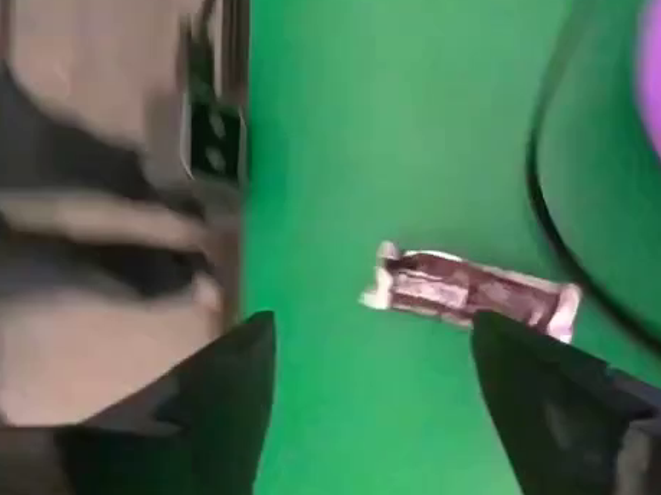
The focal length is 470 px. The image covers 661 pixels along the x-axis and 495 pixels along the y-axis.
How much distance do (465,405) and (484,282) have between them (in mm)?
56

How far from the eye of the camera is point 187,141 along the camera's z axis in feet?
0.725

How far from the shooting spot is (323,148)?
0.249 meters

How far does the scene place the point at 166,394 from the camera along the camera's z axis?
0.066 m

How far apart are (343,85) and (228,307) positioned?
5.37 inches

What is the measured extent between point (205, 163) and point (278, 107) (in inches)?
2.35

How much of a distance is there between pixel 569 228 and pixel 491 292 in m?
0.043

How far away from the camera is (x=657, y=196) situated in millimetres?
189

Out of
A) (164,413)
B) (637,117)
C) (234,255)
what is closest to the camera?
(164,413)

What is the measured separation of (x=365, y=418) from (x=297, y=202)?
0.116 metres

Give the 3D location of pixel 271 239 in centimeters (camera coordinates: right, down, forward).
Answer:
(-3.2, -0.4, 25.7)

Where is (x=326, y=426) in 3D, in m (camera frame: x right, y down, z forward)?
(-0.002, 0.091, 0.237)

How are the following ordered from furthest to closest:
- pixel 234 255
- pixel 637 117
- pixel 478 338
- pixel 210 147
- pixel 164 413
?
pixel 234 255 → pixel 210 147 → pixel 637 117 → pixel 478 338 → pixel 164 413

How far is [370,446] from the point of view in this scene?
22.7cm

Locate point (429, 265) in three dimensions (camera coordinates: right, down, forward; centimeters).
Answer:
(4.7, 0.9, 22.1)

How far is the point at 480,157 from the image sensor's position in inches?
8.56

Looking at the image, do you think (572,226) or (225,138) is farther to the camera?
(225,138)

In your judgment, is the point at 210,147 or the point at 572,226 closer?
the point at 572,226

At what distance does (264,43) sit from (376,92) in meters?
0.078

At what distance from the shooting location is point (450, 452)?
21.3 centimetres

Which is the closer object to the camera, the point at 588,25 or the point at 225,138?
the point at 588,25

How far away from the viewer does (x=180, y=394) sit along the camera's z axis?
0.066 metres

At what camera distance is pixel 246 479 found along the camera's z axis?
8.3 cm
